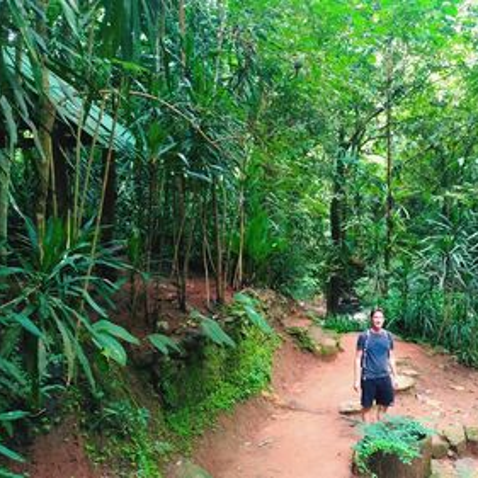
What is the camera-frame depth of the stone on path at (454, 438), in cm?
499.0
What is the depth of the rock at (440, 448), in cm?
478.5
